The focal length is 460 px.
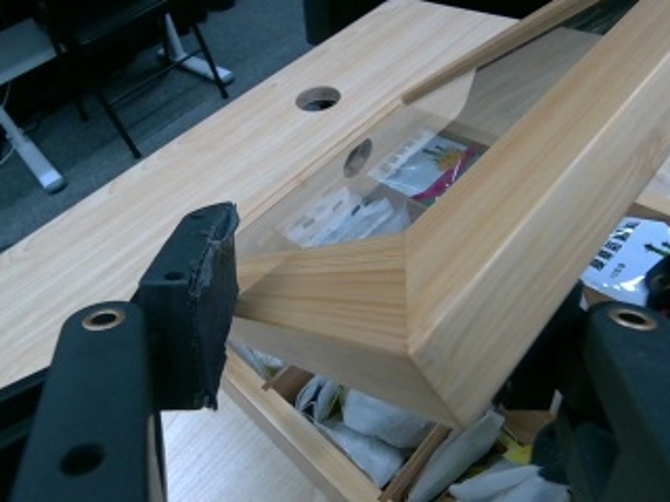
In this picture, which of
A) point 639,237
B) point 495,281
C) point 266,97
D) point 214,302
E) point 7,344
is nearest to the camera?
point 495,281

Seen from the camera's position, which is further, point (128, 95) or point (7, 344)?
point (128, 95)

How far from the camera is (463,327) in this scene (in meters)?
0.07

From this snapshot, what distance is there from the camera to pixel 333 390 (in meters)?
0.21

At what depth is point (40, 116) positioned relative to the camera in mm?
1882

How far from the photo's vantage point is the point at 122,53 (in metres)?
2.02

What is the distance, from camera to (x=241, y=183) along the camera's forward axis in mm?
423

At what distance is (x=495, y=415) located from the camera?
8.21 inches

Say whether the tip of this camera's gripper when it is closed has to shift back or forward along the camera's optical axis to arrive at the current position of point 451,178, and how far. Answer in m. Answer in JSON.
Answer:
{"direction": "forward", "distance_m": 0.185}

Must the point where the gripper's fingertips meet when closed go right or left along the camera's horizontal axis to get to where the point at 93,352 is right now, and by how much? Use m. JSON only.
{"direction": "left", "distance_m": 0.039}

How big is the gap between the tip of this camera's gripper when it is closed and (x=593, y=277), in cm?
18.0

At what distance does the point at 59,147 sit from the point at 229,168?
1.66 metres

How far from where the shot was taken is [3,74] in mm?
1559

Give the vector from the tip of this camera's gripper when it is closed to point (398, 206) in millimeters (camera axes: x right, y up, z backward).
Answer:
(36, 30, -172)

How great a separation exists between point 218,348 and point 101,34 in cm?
164.2

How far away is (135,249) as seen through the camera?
382mm

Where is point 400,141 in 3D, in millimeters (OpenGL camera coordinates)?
(45, 77, -320)

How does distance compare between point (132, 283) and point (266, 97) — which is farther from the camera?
point (266, 97)

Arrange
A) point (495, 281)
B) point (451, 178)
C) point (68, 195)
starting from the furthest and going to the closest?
point (68, 195) → point (451, 178) → point (495, 281)

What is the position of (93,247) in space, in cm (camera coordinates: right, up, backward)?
(-21.5, 0.3, -39.1)

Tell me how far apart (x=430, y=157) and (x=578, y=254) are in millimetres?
239

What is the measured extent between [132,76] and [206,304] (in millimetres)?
2270

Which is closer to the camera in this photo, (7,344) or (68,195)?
(7,344)

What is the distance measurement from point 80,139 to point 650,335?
2050mm

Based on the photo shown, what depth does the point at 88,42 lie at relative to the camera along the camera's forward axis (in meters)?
1.37

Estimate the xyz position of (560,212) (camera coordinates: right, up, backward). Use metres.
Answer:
(0.036, 0.006, -0.075)

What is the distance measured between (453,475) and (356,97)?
39.7 centimetres
